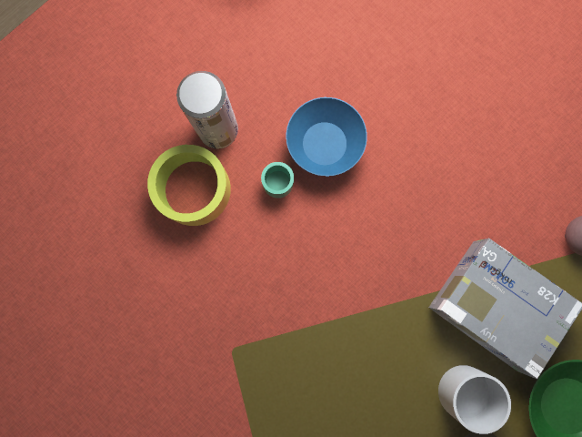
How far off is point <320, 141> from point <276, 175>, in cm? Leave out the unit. 7.2
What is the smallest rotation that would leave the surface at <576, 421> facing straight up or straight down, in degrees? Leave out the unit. 0
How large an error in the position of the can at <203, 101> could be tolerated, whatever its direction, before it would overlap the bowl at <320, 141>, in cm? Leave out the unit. 6.5
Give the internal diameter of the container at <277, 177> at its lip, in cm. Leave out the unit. 3.2
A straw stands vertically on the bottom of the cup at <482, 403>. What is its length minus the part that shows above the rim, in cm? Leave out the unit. 5.5
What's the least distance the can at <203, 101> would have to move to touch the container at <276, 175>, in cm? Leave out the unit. 6.0
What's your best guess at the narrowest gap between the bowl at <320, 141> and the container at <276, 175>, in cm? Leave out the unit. 1.1
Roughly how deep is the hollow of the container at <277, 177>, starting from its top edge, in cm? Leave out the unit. 3.0
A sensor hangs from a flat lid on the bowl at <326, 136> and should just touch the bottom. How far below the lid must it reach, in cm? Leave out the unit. 3.4
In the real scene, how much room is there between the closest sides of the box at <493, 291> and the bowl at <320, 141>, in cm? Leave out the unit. 18.0
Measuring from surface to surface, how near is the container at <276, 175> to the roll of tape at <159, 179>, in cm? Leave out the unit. 4.2
